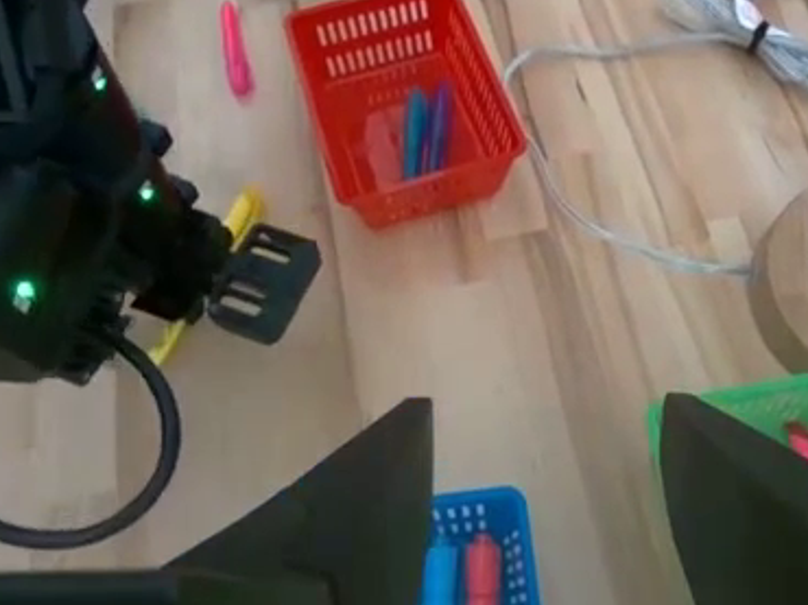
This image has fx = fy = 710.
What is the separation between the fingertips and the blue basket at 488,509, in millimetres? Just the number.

241

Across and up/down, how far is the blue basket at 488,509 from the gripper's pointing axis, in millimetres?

left by 9, down by 154

